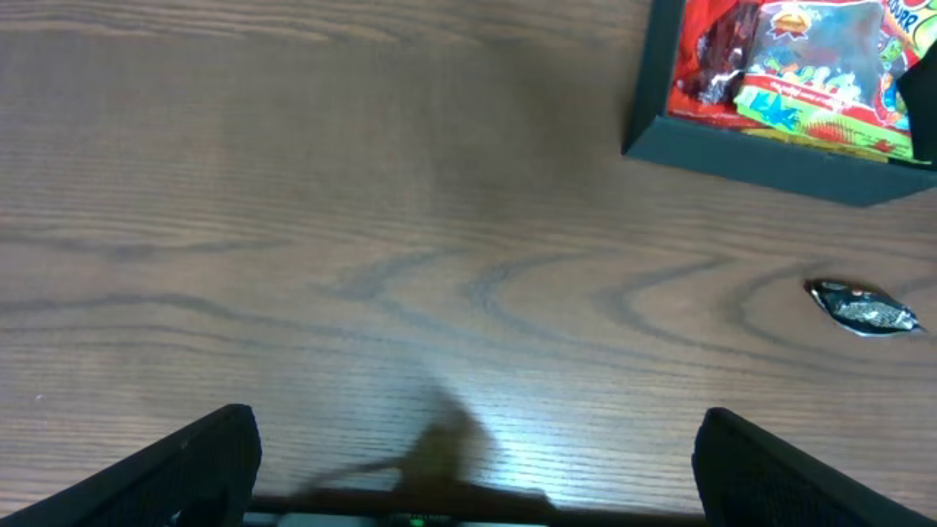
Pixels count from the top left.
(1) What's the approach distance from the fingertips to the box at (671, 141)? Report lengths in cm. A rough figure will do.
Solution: 28
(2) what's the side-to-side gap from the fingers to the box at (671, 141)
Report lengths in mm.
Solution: right 147
